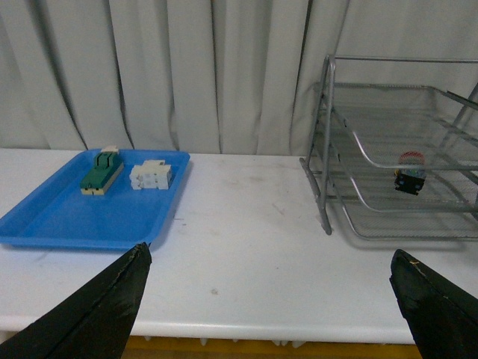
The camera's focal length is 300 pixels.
Would the white terminal block seen at x=151, y=176 make it through a 2.2 in-wide passage?
Answer:
No.
Can you measure the rack seen at x=326, y=149 to the white terminal block seen at x=151, y=176?
Answer:
About 13.6 in.
Does the white terminal block seen at x=151, y=176 or the rack seen at x=326, y=149 sit farther from the camera?
Answer:
The white terminal block.
